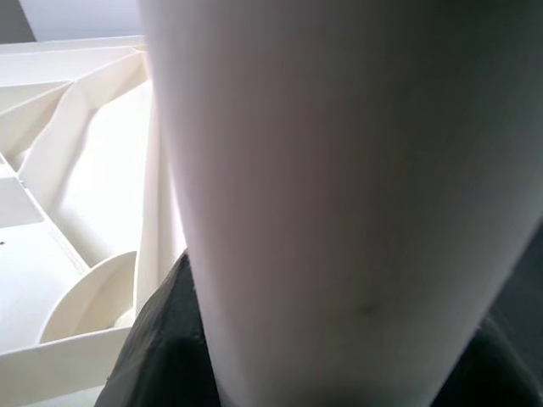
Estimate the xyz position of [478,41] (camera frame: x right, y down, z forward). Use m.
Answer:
(0.024, -0.018, 0.039)

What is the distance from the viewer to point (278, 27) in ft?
0.131

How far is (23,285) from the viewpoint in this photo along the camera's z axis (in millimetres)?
190

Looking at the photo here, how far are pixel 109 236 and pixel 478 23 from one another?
0.225 metres

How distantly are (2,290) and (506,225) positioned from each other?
0.232 meters

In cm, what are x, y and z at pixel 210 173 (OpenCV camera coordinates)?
(-0.9, -0.4, 5.2)

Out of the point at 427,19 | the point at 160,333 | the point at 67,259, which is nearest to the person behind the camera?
the point at 427,19

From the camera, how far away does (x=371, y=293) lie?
0.054 m

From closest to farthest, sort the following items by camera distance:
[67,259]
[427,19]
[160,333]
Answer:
[427,19] → [160,333] → [67,259]

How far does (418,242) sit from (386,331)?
1.8 centimetres

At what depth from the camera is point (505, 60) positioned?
0.132ft

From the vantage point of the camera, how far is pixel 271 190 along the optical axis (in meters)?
0.049

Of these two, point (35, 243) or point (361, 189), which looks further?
point (35, 243)

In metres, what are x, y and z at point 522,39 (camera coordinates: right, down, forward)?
(0.029, -0.018, 0.040)

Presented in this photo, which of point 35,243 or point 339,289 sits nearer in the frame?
point 339,289

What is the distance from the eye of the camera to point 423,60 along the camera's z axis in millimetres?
40

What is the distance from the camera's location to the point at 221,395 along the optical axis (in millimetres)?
64

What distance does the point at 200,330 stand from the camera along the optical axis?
0.200 ft

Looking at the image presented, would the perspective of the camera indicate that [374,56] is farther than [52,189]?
No

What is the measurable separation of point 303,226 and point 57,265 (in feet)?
0.664

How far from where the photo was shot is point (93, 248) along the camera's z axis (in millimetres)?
209
